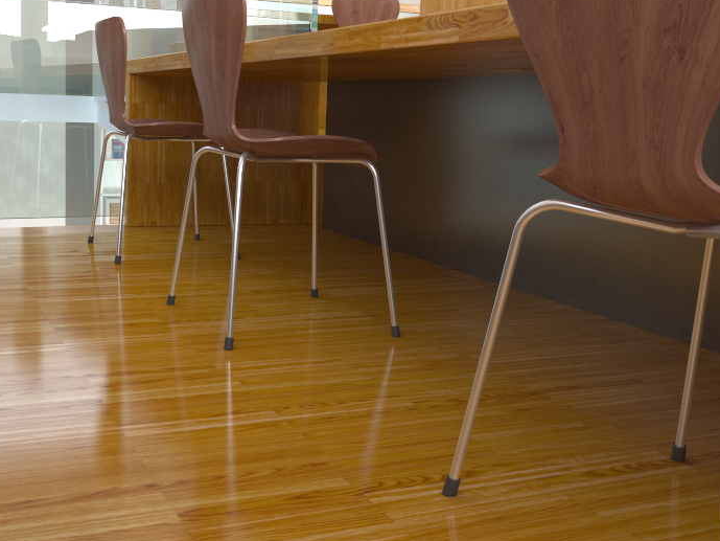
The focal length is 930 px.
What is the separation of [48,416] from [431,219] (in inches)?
67.3

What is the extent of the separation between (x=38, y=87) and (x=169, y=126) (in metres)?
0.83

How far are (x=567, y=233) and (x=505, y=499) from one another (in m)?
1.26

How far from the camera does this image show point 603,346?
1.91 metres

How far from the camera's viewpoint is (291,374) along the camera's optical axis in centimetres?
160

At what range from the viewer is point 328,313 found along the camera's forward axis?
2.09 metres

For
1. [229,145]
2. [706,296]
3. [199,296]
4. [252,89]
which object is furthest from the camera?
[252,89]

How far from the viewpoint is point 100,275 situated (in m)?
2.40

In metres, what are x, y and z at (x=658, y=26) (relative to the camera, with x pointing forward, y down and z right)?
(0.82, -0.21, 0.26)

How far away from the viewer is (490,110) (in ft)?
8.37

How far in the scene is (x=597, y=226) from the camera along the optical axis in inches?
86.6

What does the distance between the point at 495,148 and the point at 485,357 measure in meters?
1.53

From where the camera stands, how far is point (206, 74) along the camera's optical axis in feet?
6.07

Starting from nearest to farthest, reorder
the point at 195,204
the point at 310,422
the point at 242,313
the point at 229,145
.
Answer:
the point at 310,422 → the point at 229,145 → the point at 242,313 → the point at 195,204

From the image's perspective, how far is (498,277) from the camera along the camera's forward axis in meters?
2.55

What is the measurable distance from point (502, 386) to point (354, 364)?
264 millimetres

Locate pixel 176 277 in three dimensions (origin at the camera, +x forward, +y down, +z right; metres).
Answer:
(2.08, 0.02, -0.42)

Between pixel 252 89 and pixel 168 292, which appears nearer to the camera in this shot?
pixel 168 292

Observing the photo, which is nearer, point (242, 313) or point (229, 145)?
point (229, 145)

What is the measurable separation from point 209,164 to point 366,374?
6.58ft

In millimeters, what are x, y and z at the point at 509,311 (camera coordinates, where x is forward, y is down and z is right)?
(2207, 95, 348)

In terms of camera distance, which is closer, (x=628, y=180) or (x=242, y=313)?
(x=628, y=180)

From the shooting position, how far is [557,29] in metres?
0.94
